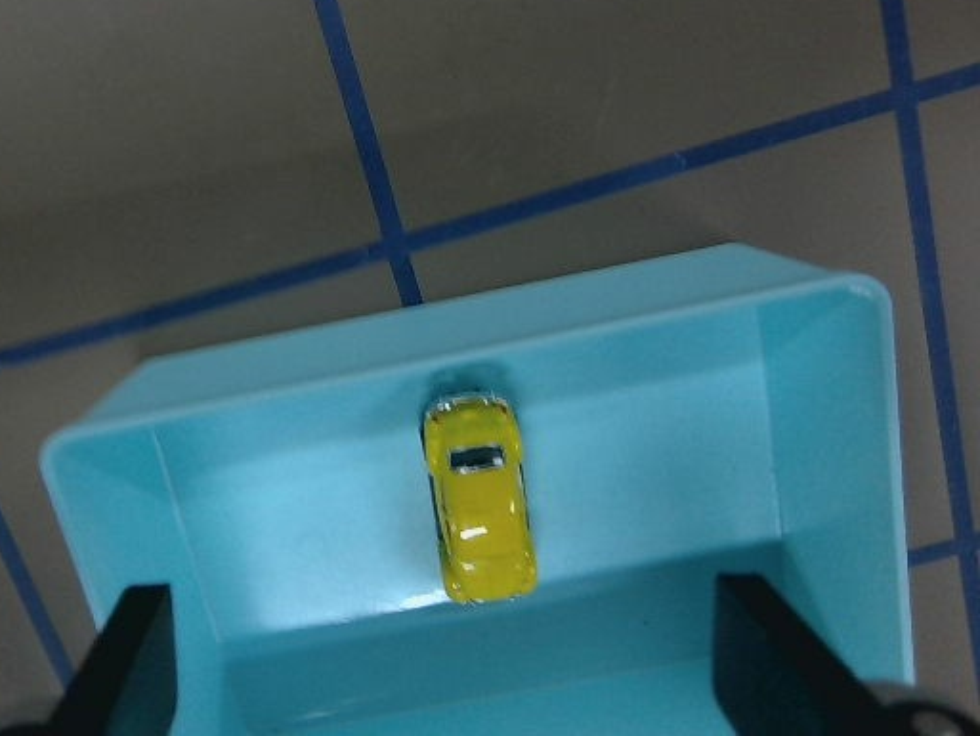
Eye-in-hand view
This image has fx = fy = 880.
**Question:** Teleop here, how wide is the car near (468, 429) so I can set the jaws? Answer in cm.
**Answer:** 4.2 cm.

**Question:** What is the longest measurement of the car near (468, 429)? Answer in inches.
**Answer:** 4.1 in.

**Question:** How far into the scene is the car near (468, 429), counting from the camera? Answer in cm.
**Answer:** 41.3 cm.

